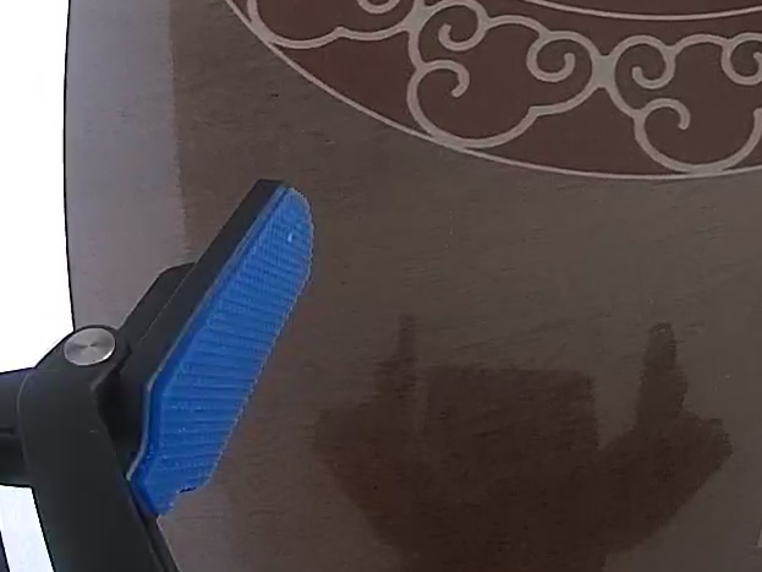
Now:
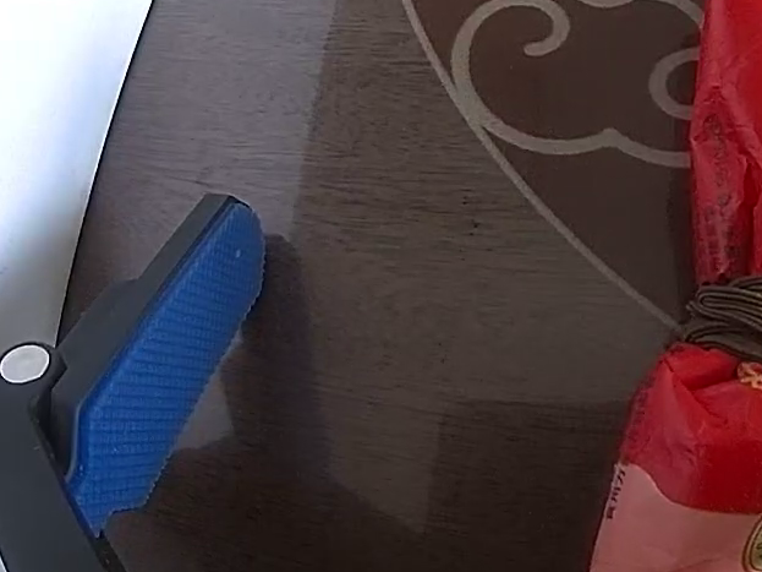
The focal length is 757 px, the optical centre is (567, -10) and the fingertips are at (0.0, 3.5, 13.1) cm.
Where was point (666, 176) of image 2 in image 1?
[373, 45]
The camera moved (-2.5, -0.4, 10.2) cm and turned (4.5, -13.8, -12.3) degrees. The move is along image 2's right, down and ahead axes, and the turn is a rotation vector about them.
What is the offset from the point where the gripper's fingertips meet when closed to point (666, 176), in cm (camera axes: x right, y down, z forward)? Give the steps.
In image 1: (373, 45)
Lens distortion: too large to triangulate
Depth ≈ 12.1 cm
Right of the camera = (x - centre x) * depth / focal length = (666 - 567) * 12.1 / 757 = 1.6 cm
Down from the camera = (y - centre y) * depth / focal length = (176 - (-10)) * 12.1 / 757 = 3.0 cm
From the fingertips = (right, down, depth) - fingertips = (1.6, 3.0, 12.1) - (0.0, 3.5, 13.1) = (1.6, -0.5, -1.0) cm
Between the fingers? yes
